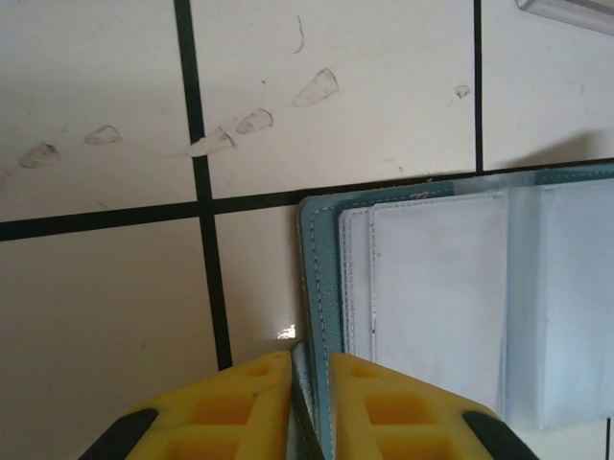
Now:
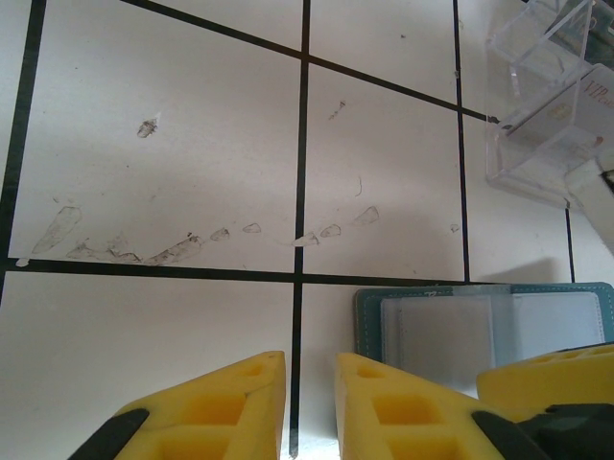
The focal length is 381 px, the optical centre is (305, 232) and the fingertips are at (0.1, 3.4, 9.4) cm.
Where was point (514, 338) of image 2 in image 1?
[539, 250]
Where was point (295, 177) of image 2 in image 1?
[172, 30]
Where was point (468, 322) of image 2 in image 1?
[476, 233]
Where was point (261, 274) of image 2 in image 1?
[137, 212]
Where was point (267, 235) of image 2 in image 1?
[134, 144]
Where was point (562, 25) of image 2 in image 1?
out of view
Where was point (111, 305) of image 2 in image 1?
out of view
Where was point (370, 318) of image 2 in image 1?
[322, 243]
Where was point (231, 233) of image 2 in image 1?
[62, 150]
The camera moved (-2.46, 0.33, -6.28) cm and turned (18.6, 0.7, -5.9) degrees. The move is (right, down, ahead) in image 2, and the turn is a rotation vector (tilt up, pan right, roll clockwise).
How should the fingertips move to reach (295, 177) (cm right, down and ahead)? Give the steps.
In image 1: (172, 30)
Lens distortion: small
With the camera's turn undone = (172, 30) rotated by (-18.6, -0.7, 5.9) degrees = (195, 158)
Shift in x = 195 - 295 = -100 px
Pixels from centre = 195 - 305 = -110 px
Depth = (focal length * move right - pixels from centre * move ahead) / shift = (381 * (-2.46) - (-110) * (-6.28)) / (-100) = (-937.26 - 690.8) / (-100) = -1628.06 / (-100) = 16.3 cm
Right of the camera = (x - centre x) * depth / focal length = (295 - 305) * 16.3 / 381 = -0.4 cm
Down from the camera = (y - centre y) * depth / focal length = (177 - 232) * 16.3 / 381 = -2.4 cm
Offset = (right, down, depth) - fingertips = (-0.4, -2.4, 16.3) - (0.1, 3.4, 9.4) = (-0.5, -5.8, 6.9) cm
Between the fingers? no
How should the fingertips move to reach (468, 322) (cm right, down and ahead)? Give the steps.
In image 1: (476, 233)
Lens distortion: small
With the camera's turn undone = (476, 233) rotated by (-18.6, -0.7, 5.9) degrees = (473, 380)
Shift in y = 380 - 322 = 58 px
Pixels from centre = 380 - 232 = 148 px
Depth = (focal length * move down - pixels from centre * move ahead) / shift = (381 * 0.33 - 148 * (-6.28)) / 58 = (125.73 - (-929.44)) / 58 = 1055.17 / 58 = 18.2 cm
Right of the camera = (x - centre x) * depth / focal length = (468 - 305) * 18.2 / 381 = 7.8 cm
Down from the camera = (y - centre y) * depth / focal length = (322 - 232) * 18.2 / 381 = 4.3 cm
Offset = (right, down, depth) - fingertips = (7.8, 4.3, 18.2) - (0.1, 3.4, 9.4) = (7.7, 0.9, 8.8) cm
Between the fingers? no
